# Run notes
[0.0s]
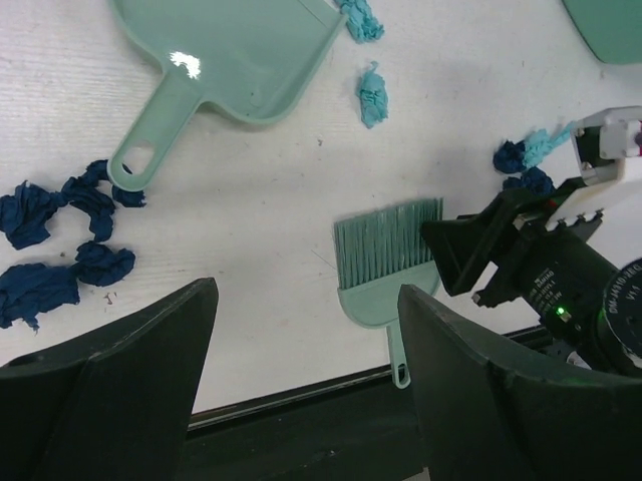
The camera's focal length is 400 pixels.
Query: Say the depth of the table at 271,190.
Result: 317 mm
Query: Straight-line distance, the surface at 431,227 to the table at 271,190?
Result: 144 mm
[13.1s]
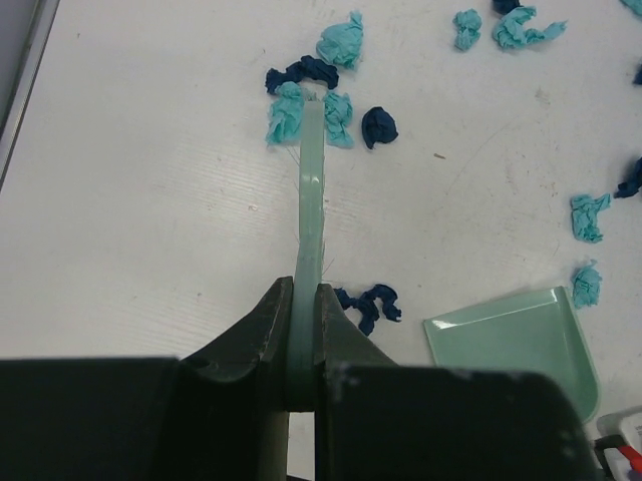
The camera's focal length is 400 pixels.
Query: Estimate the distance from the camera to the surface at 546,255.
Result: 407 mm
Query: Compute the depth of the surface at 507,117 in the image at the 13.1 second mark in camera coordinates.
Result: 404 mm
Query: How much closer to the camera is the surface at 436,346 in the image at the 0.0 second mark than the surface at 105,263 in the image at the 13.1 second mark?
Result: 272 mm
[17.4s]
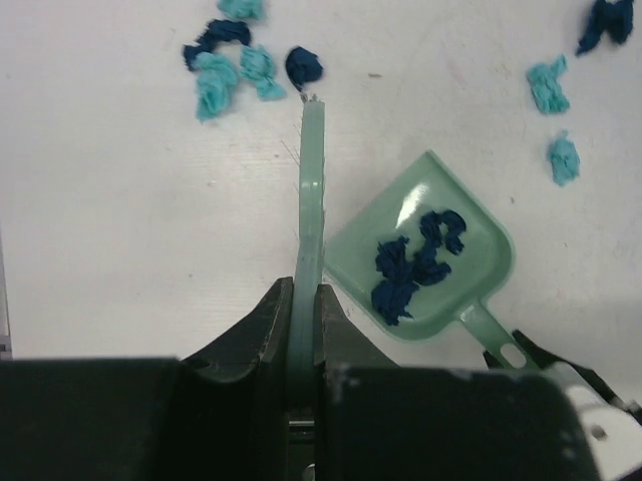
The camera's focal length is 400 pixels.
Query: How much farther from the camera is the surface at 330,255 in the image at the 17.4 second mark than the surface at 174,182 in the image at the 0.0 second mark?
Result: 110 mm
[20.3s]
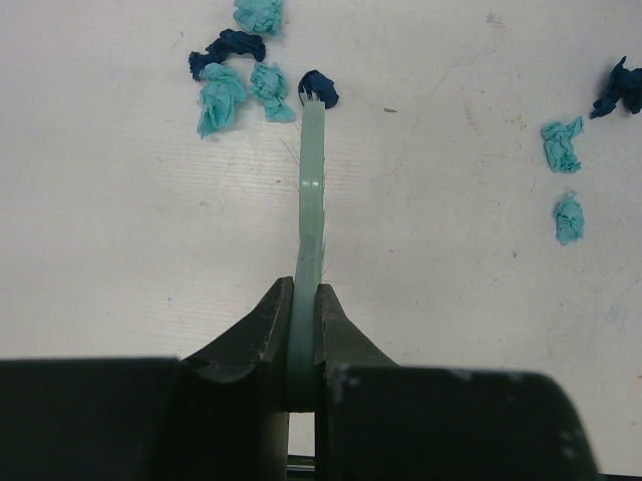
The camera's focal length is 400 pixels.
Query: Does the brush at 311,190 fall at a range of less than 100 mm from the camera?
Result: nope
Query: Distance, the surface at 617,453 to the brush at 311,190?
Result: 461 mm
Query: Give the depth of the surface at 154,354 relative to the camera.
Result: 378 mm
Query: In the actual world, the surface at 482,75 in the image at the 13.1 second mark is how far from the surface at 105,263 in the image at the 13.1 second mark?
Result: 416 mm
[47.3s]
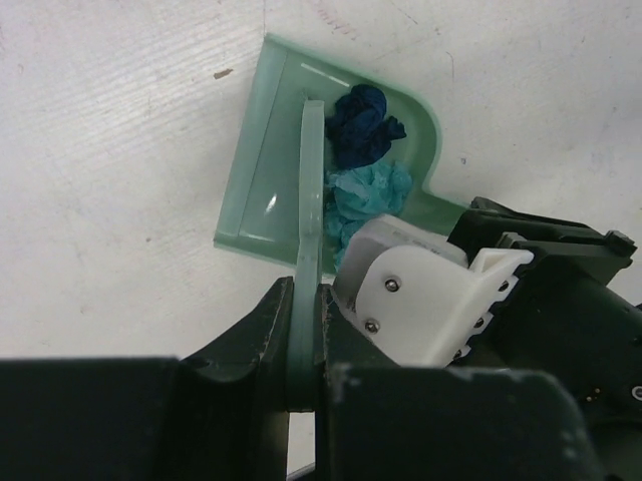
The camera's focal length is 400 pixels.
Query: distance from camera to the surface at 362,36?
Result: 256 mm
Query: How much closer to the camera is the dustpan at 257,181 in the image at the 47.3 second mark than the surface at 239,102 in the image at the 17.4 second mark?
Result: 115 mm
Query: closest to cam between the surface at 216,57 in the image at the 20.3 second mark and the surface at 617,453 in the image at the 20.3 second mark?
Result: the surface at 216,57 in the image at the 20.3 second mark
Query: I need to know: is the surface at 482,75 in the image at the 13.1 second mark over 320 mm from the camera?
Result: yep
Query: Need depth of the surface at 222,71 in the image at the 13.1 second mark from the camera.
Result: 379 mm
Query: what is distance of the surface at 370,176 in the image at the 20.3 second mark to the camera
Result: 372 mm
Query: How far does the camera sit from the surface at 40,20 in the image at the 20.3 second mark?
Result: 348 mm
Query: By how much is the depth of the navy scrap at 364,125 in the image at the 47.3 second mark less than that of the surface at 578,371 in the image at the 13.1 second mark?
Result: 156 mm
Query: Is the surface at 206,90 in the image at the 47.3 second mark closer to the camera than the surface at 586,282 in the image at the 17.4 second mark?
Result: yep
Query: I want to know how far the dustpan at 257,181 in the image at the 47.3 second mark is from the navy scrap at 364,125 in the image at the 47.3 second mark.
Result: 82 mm
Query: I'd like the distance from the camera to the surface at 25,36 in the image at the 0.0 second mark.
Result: 230 mm
